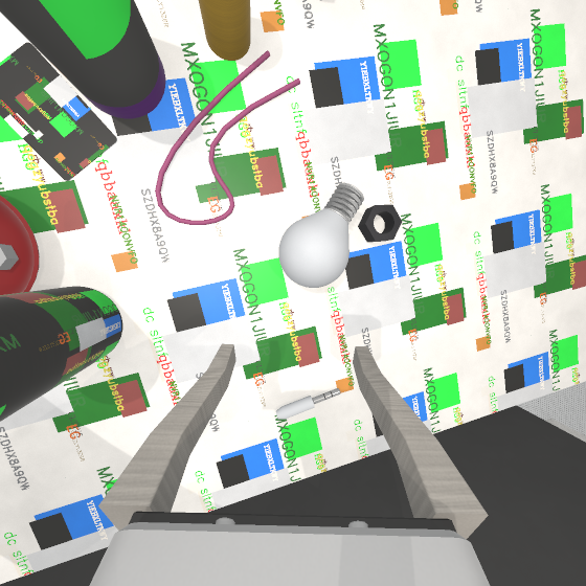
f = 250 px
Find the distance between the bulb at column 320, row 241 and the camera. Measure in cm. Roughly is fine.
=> 18 cm.
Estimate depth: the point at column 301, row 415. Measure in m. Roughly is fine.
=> Roughly 0.26 m.
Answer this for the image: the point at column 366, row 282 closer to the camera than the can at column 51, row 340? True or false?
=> False
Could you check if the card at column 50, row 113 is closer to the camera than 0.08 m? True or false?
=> False
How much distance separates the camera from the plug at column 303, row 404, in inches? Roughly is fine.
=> About 10 in.
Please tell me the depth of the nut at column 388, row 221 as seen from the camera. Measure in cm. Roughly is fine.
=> Estimated at 24 cm.
